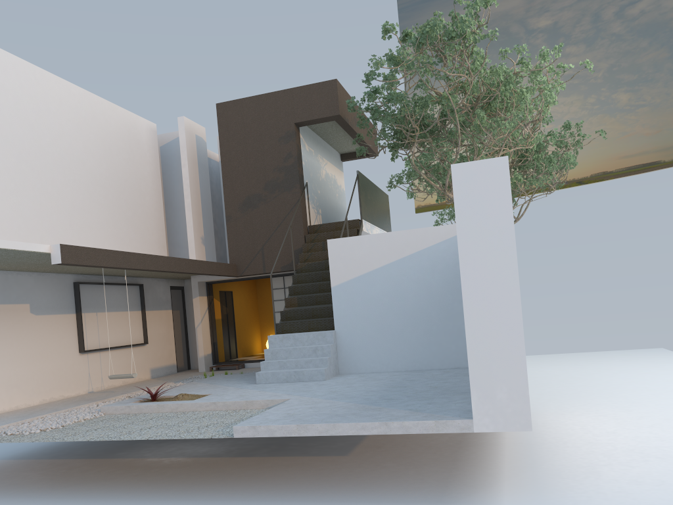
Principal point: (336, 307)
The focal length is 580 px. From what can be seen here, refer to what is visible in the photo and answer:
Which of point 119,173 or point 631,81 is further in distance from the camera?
point 631,81

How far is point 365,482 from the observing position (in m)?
6.05

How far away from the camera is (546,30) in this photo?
2104 centimetres

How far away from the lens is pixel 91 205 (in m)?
11.1

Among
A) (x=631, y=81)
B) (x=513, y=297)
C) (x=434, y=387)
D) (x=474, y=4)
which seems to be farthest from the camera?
(x=631, y=81)

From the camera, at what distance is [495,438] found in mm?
7428

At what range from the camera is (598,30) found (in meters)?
20.0

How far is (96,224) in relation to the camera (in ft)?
36.8

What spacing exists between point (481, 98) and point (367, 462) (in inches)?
276

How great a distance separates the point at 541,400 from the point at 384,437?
336 cm

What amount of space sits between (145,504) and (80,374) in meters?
5.33

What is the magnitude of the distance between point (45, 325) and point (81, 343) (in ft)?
2.72

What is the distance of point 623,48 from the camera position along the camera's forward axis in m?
19.5

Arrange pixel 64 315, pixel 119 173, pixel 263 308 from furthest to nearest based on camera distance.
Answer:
pixel 263 308
pixel 119 173
pixel 64 315

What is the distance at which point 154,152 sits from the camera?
13351 mm

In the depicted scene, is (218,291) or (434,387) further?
(218,291)

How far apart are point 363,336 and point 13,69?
728 cm

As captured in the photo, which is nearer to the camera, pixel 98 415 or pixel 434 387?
pixel 434 387

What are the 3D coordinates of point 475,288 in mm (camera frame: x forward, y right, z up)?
(5057, 1212, 160)

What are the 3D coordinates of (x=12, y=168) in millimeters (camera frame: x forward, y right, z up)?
(9393, -5250, 2244)

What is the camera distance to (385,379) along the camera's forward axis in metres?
8.39

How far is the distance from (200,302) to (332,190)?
4.25 meters

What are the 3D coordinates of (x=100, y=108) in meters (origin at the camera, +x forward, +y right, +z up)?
(11.64, -4.73, 4.00)
